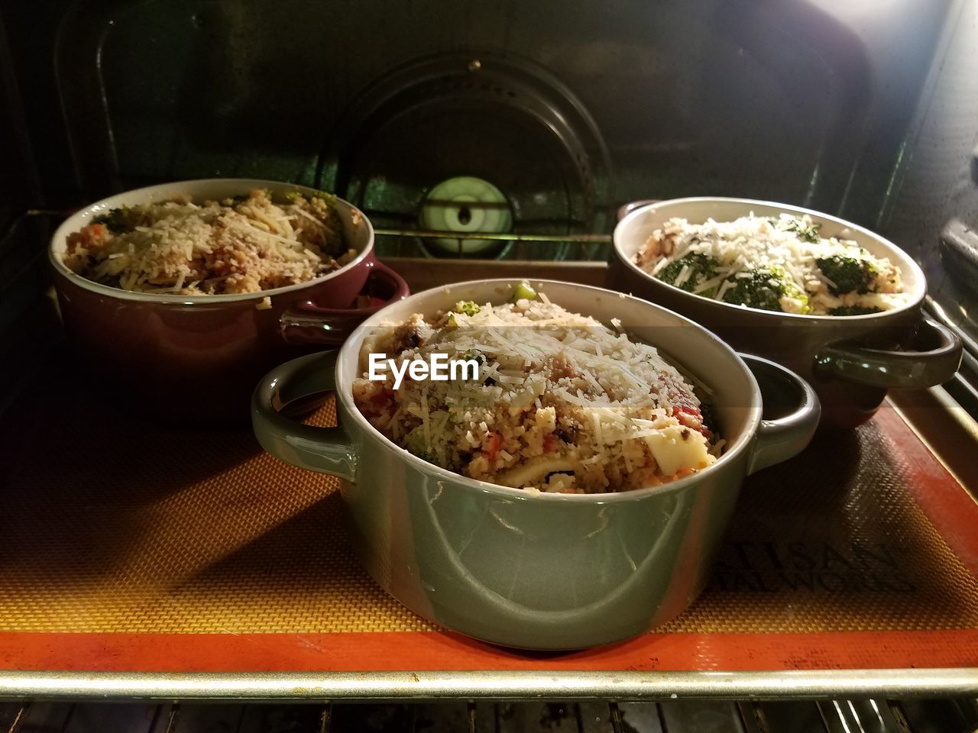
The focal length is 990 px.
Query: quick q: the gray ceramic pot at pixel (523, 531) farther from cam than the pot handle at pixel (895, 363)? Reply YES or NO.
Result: NO.
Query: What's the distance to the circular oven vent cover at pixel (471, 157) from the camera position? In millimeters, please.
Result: 562 mm.
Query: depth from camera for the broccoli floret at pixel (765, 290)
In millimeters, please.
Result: 459 mm.
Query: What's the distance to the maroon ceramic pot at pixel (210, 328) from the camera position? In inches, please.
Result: 16.7 in.
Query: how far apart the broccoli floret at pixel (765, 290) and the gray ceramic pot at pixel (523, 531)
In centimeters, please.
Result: 19.1 cm.
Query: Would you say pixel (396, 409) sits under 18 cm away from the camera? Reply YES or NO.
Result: NO.
